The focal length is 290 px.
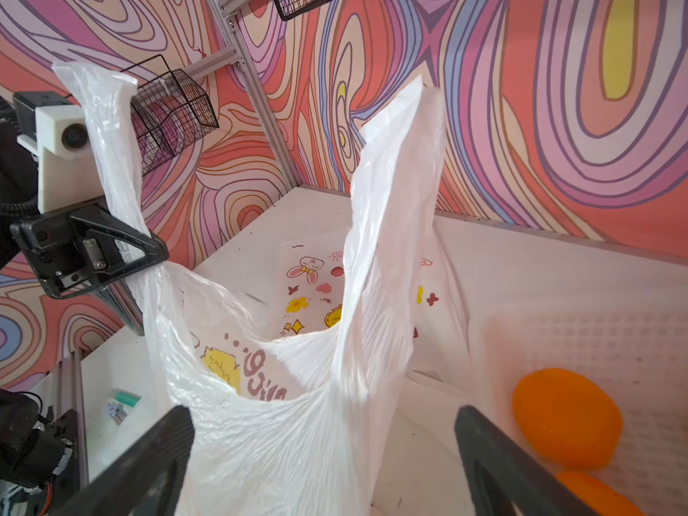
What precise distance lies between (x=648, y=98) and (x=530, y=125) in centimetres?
11.6

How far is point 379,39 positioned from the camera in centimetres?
52.2

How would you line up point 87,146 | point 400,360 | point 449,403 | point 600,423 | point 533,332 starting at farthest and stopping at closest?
point 449,403 → point 533,332 → point 600,423 → point 87,146 → point 400,360

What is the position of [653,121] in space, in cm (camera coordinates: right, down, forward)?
(36.0, -14.9, 36.8)

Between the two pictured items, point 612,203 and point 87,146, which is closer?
point 87,146

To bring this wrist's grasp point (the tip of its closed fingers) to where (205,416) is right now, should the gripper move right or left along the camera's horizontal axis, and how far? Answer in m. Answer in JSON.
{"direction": "left", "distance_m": 0.089}

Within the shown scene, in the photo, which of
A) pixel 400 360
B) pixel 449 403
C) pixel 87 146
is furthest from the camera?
pixel 449 403

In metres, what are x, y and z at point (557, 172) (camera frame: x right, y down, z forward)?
(0.320, -0.121, 0.462)

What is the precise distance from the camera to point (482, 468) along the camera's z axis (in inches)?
3.40

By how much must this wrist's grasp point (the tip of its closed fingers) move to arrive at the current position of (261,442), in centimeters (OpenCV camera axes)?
(-4.4, 5.5, 7.8)

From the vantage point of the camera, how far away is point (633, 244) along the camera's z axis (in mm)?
450

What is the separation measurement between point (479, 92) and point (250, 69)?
0.614 meters

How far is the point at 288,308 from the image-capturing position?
1.738 ft

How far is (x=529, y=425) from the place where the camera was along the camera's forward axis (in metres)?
0.271

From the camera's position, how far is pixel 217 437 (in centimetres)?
18.6

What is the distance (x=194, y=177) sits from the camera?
76.3 centimetres

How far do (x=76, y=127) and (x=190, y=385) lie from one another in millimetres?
204

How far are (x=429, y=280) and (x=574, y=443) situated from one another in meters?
0.246

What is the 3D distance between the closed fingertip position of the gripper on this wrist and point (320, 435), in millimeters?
69

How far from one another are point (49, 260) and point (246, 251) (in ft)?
1.678

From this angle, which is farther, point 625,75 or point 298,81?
point 298,81

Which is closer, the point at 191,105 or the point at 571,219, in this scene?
the point at 571,219

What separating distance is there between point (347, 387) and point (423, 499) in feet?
0.762

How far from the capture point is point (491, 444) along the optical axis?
8.2 cm

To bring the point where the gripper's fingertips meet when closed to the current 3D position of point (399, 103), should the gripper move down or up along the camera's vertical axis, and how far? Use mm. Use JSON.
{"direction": "up", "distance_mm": 130}

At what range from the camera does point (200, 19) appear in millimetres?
686

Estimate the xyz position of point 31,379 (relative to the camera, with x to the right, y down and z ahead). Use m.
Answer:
(-0.729, 0.264, 0.614)
